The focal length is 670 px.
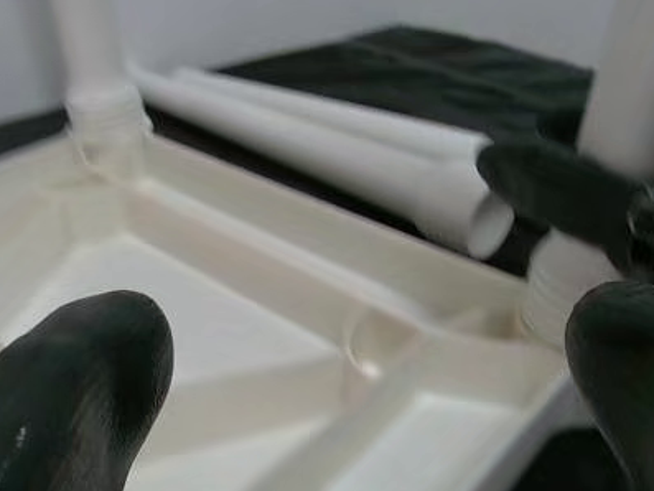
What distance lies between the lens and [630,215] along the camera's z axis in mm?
200

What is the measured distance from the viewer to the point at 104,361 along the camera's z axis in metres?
0.08

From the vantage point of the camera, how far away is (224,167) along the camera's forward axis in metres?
0.38

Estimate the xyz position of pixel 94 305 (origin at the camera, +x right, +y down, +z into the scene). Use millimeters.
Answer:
(-31, 8, 89)

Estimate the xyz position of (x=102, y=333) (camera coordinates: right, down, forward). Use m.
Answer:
(-0.028, 0.011, 0.082)

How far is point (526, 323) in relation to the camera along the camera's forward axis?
10.12 inches

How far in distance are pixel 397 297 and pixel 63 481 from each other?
246 mm

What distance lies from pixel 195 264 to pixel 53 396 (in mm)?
308

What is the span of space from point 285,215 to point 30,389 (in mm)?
287

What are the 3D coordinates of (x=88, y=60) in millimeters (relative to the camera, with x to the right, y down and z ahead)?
(-178, -138, 499)

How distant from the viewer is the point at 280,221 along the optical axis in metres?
0.36

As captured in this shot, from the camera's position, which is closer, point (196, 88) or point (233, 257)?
point (233, 257)

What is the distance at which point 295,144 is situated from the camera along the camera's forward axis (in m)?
0.44

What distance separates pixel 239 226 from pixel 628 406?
294 mm

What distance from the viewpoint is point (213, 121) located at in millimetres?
519

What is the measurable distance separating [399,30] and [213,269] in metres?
0.58

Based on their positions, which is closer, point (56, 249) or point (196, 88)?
point (56, 249)

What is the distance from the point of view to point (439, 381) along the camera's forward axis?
0.849 feet

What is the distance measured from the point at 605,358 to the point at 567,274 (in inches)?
5.88

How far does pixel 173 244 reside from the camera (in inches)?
15.06
